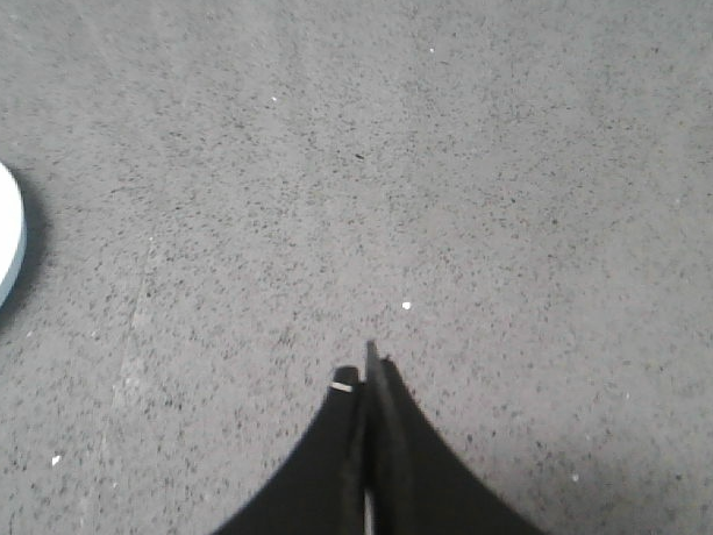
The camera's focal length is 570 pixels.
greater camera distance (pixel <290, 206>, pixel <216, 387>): pixel <290, 206>
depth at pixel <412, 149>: 14.6 inches
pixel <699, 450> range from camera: 10.4 inches
